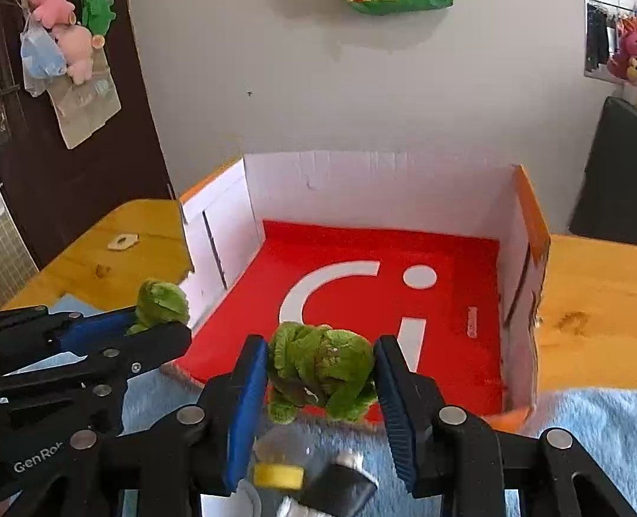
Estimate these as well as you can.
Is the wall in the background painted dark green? No, the wall is a plain, pale off-white colour.
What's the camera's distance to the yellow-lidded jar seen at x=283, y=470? 18.2 cm
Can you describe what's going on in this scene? Black robotic grippers with blue-lined fingers are working over a wooden table, and one holds a leafy green item in front of an open box with a red bottom. A blue towel with several small objects on it lies in the foreground. Behind the table are a pale wall and a dark door with soft toys and a bag hanging by it.
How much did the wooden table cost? I can't tell from the photo.
